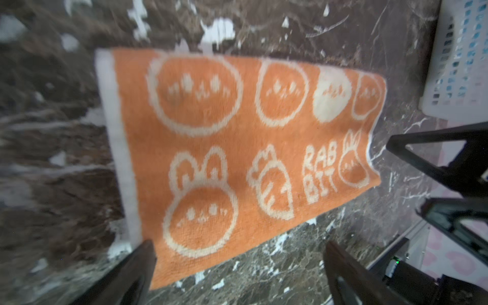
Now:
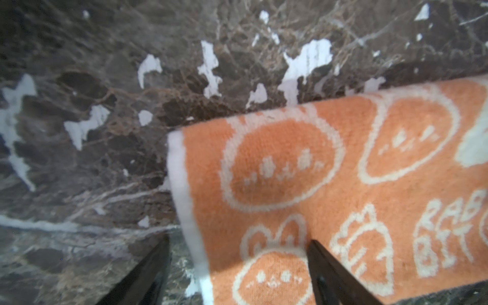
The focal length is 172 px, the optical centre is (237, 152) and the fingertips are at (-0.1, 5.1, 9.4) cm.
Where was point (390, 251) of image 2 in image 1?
[289, 185]
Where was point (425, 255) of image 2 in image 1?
[310, 188]
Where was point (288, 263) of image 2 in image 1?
[214, 196]
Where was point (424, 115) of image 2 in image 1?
[288, 73]
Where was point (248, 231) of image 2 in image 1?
[175, 158]
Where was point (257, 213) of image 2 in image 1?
[183, 135]
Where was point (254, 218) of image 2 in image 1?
[181, 141]
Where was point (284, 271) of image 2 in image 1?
[212, 205]
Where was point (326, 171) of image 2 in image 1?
[233, 100]
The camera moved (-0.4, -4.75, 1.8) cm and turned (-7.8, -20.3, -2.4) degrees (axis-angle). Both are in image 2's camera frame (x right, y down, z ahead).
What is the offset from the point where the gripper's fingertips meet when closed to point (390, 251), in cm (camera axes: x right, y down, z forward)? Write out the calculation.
Match in image 1: (289, 185)
Lens distortion: small
With the camera's turn undone = (289, 185) rotated by (7.8, 20.3, 2.4) degrees = (364, 169)
Parallax in y = 169 − 251 = -82 px
Pixels from centre = 169 − 152 = 17 px
Depth = (focal length × move down − pixels from centre × move ahead) ÷ parallax = (172 × (-4.75) − 17 × 1.8) ÷ (-82) = (-817 − 30.6) ÷ (-82) = -847.6 ÷ (-82) = 10.3 cm
Right of the camera ≈ 9.2 cm
Down from the camera ≈ 5.6 cm
Offset = (right, down, depth) − fingertips = (9.2, 5.6, 10.3) − (-0.1, 5.1, 9.4) = (9.3, 0.5, 0.9) cm
Between the fingers? no
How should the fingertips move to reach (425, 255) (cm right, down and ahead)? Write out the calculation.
Match in image 1: (310, 188)
Lens distortion: small
With the camera's turn undone = (310, 188) rotated by (7.8, 20.3, 2.4) degrees = (394, 175)
Parallax in y = 175 − 255 = -80 px
Pixels from centre = 175 − 152 = 23 px
Depth = (focal length × move down − pixels from centre × move ahead) ÷ parallax = (172 × (-4.75) − 23 × 1.8) ÷ (-80) = (-817 − 41.4) ÷ (-80) = -858.4 ÷ (-80) = 10.7 cm
Right of the camera ≈ 11.8 cm
Down from the camera ≈ 6.0 cm
Offset = (right, down, depth) − fingertips = (11.8, 6.0, 10.7) − (-0.1, 5.1, 9.4) = (11.9, 0.9, 1.3) cm
Between the fingers? no
